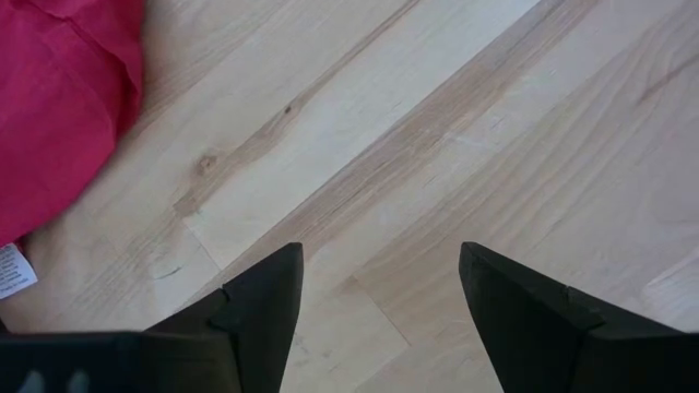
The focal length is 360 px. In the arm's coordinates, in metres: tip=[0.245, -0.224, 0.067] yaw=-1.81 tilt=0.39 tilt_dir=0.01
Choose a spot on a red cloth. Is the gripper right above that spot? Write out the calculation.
Red cloth: at (69, 38)
Going straight down, the gripper lands at: (387, 240)
Offset right in the image: about -0.160 m
Offset up in the image: about 0.104 m
Image right, in the arm's axes = (cos(yaw), sin(yaw)) = (cos(-1.81), sin(-1.81)) = (-0.237, -0.972)
Image up, in the arm's axes = (-sin(yaw), cos(yaw)) = (0.972, -0.237)
Move = offset right * image right + offset up * image up = -0.160 * (-0.237, -0.972) + 0.104 * (0.972, -0.237) = (0.139, 0.131) m
New position = tip + move = (0.245, -0.224) + (0.139, 0.131) = (0.384, -0.093) m
Distance to move = sqrt(0.139^2 + 0.131^2) = 0.191 m
Lined up (within 0.02 m)? 0.191 >= 0.02, so no
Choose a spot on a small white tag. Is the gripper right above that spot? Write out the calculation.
Small white tag: at (18, 277)
Going straight down, the gripper lands at: (387, 240)
Offset right in the image: about -0.223 m
Offset up in the image: about -0.024 m
Image right, in the arm's axes = (cos(yaw), sin(yaw)) = (cos(-1.81), sin(-1.81)) = (-0.237, -0.972)
Image up, in the arm's axes = (-sin(yaw), cos(yaw)) = (0.972, -0.237)
Move = offset right * image right + offset up * image up = -0.223 * (-0.237, -0.972) + (-0.024) * (0.972, -0.237) = (0.030, 0.222) m
New position = tip + move = (0.245, -0.224) + (0.030, 0.222) = (0.275, -0.002) m
Distance to move = sqrt(0.030^2 + 0.222^2) = 0.224 m
Lined up (within 0.02 m)? 0.224 >= 0.02, so no
